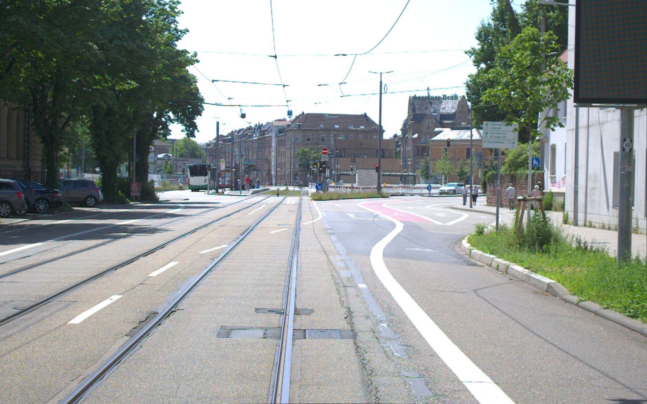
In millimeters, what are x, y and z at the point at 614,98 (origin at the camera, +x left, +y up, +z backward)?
(-4558, 1532, -17925)

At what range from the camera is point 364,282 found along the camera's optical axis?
17677 mm

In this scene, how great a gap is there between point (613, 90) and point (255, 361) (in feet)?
32.8

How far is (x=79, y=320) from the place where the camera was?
12591 mm

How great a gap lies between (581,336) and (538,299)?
3.94 m

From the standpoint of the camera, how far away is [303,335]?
1192 cm

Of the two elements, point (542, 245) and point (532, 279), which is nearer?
point (532, 279)

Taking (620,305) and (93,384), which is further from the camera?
(620,305)

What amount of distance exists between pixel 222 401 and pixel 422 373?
2.04m

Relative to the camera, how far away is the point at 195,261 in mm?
21404

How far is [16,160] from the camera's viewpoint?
66682 millimetres

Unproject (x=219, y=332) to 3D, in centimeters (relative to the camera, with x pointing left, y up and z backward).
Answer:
(105, -138, -1192)

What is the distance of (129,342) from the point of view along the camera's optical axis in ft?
36.4

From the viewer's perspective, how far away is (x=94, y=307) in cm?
1379

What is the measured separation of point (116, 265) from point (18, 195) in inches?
992

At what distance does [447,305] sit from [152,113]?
66556 millimetres

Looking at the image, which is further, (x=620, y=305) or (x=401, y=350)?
(x=620, y=305)

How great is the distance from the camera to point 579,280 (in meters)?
17.2

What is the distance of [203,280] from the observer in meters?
17.6

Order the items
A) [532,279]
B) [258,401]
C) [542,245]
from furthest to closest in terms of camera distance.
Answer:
[542,245]
[532,279]
[258,401]

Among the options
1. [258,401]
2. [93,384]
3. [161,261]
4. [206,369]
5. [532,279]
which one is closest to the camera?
[258,401]

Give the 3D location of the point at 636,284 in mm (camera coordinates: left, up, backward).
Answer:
(-4290, -1179, -15715)

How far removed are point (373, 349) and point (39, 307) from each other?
16.2 ft
